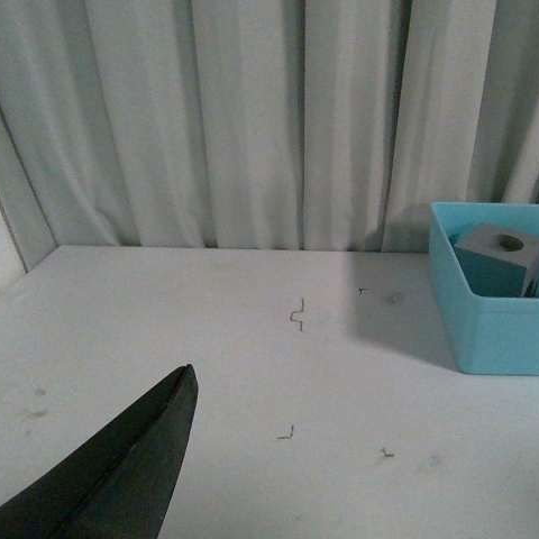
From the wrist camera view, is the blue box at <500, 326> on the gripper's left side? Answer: No
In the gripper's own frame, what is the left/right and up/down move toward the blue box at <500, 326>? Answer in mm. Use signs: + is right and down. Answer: (156, 187)
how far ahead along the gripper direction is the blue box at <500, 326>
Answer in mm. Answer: 271
